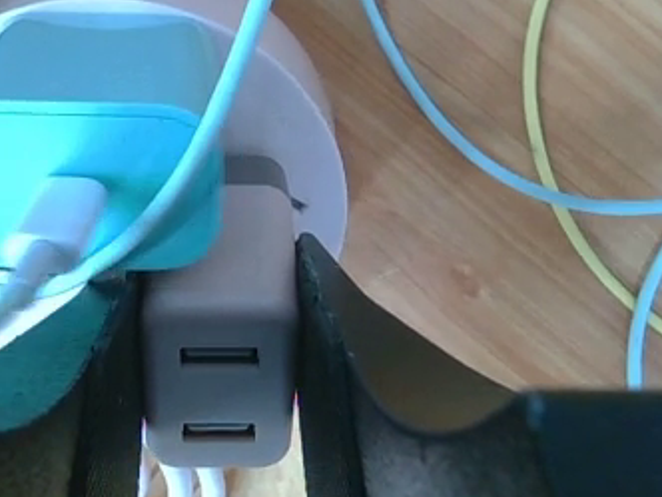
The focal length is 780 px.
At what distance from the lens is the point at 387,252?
20.8cm

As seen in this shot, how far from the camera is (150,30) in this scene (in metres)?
0.132

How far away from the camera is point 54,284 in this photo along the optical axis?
0.343 ft

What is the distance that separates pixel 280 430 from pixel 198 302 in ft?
0.090

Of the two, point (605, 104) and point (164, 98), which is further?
point (605, 104)

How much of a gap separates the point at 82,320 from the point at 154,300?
0.061ft

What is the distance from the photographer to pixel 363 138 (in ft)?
0.656

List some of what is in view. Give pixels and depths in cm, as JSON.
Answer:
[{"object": "beige two-port USB plug", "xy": [216, 380], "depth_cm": 12.2}, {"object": "teal charger", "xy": [82, 162], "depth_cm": 10.7}]

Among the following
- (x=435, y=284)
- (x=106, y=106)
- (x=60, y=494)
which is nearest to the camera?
(x=60, y=494)

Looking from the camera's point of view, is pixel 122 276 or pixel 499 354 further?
pixel 499 354

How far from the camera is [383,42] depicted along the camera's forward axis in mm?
190

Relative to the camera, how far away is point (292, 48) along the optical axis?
15.9 centimetres

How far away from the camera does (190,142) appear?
0.109 metres

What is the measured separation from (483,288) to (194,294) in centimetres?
10.5

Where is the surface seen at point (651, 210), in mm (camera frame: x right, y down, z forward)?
(73, -9, 189)

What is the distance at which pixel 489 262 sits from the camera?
20.3 centimetres

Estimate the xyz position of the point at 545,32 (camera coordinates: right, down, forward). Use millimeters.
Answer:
(50, -50, 183)

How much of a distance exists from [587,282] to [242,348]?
0.354 feet
